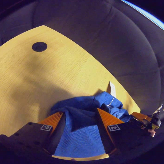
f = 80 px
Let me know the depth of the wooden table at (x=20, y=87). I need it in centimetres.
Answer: approximately 15.8 centimetres
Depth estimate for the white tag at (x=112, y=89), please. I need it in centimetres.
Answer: approximately 33.2 centimetres
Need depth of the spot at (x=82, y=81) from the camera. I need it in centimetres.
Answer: approximately 27.3 centimetres
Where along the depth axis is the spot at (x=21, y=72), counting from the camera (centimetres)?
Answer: approximately 17.0 centimetres
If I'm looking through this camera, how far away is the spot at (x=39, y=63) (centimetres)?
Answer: approximately 21.0 centimetres
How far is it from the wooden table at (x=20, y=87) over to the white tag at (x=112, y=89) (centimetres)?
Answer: approximately 36.2 centimetres
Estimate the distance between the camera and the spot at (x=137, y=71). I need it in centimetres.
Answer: approximately 27.7 centimetres
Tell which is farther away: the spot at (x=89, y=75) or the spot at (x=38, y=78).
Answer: the spot at (x=89, y=75)
